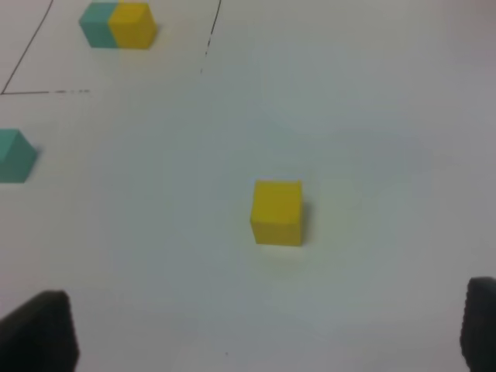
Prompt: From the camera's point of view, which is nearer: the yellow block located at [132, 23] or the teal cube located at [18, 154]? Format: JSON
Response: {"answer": "teal cube"}

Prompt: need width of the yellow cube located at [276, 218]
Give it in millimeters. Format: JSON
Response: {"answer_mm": 41}

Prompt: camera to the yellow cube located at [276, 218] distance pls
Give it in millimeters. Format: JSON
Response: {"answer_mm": 376}

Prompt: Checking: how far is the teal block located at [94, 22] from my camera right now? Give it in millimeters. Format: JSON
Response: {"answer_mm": 552}

